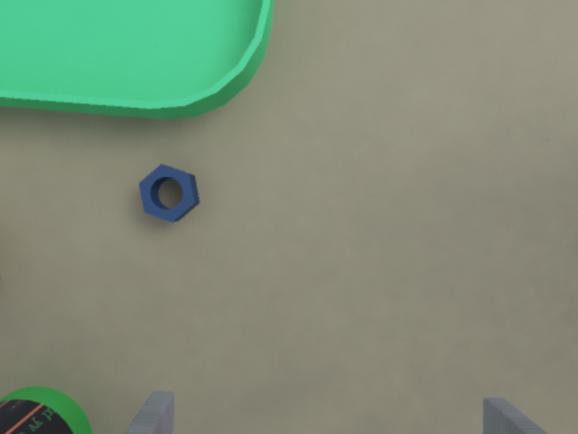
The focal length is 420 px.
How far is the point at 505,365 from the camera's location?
8.94 inches

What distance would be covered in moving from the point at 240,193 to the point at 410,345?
121mm

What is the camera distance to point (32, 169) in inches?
8.72

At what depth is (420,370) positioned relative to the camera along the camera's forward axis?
227 mm

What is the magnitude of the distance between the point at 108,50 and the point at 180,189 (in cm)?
8.1

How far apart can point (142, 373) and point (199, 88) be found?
0.154m

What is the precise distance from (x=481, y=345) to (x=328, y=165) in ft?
0.409

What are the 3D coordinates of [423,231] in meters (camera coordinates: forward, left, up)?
(0.224, -0.071, -0.007)

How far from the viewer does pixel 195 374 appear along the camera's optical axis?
226mm

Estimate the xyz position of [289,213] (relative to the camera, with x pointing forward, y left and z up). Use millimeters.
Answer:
(223, 0, 2)

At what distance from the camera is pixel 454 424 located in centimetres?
22.8

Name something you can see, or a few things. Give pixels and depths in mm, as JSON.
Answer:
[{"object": "nut", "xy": [155, 201], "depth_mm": 213}]

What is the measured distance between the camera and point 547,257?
22.5 centimetres

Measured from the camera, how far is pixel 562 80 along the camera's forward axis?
0.725ft

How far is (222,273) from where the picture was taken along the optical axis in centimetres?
22.4
